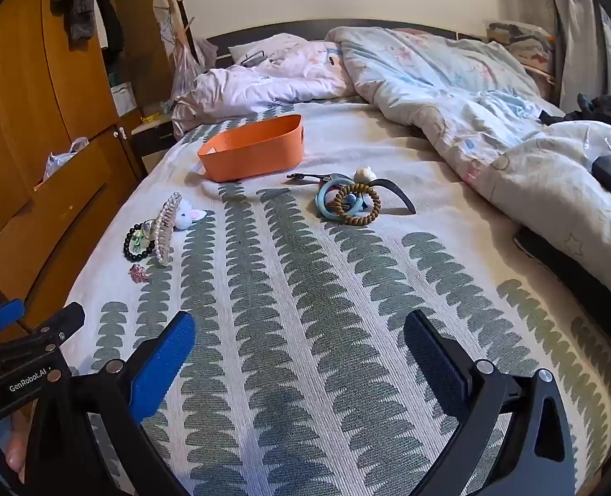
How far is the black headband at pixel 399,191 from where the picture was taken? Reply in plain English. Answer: The z-distance from the camera to the black headband at pixel 399,191 is 30.5 centimeters.
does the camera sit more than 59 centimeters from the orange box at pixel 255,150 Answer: no
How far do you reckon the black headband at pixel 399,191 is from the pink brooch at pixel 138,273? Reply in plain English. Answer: Measured in 3D, the distance from the black headband at pixel 399,191 to the pink brooch at pixel 138,273 is 35.9 centimeters.
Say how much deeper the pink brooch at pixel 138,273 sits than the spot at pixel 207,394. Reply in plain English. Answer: Relative to the spot at pixel 207,394, the pink brooch at pixel 138,273 is further back by 11.0 centimeters.
